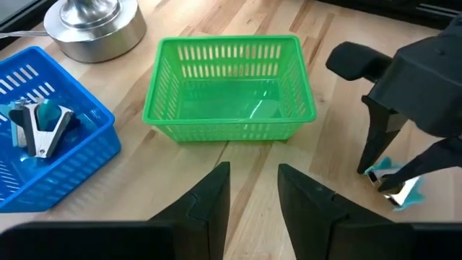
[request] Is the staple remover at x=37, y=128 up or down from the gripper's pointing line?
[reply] down
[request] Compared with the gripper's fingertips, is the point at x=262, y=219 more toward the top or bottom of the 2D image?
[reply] bottom
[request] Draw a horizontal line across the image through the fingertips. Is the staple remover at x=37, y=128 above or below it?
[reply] above
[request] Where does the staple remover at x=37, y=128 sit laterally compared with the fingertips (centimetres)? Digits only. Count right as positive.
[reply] -20.5
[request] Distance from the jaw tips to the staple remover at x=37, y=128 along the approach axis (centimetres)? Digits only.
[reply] 12.0
